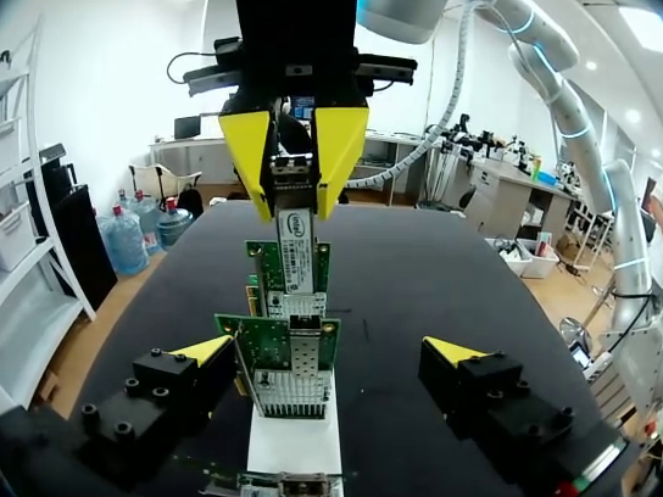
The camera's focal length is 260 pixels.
**Can you tell me whether the point at (280, 169) or the point at (517, 145) is closer to the camera?**
The nearer one is the point at (280, 169).

**Can you tell me whether the point at (191, 225) or the point at (479, 162) is closer to the camera?**
The nearer one is the point at (191, 225).

**Can you tell me whether the point at (527, 224) or the point at (350, 206) is closer to the camera?**
The nearer one is the point at (350, 206).

**What depth would a depth sensor at the camera report for the point at (382, 105)? Use feet.**
About 8.2 feet.

